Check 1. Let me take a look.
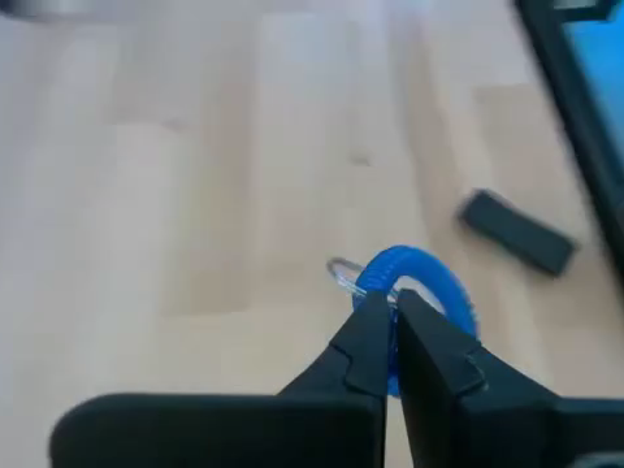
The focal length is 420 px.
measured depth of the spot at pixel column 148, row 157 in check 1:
266mm
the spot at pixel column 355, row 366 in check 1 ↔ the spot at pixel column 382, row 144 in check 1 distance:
205mm
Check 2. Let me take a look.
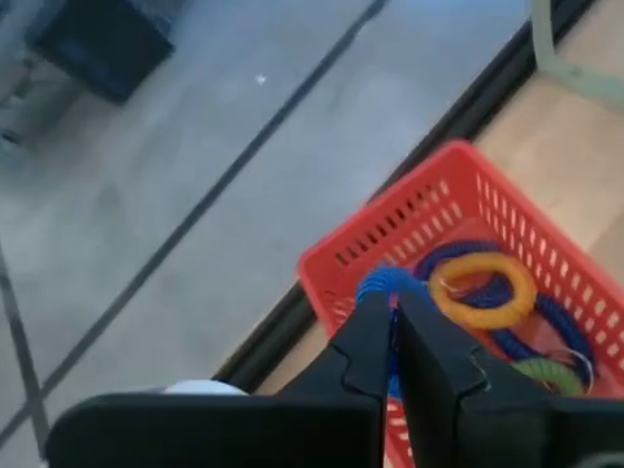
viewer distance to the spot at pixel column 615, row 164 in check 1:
226mm
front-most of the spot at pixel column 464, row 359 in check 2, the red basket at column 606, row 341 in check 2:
The spot at pixel column 464, row 359 in check 2
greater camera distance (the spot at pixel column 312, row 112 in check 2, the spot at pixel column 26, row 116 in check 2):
The spot at pixel column 26, row 116 in check 2
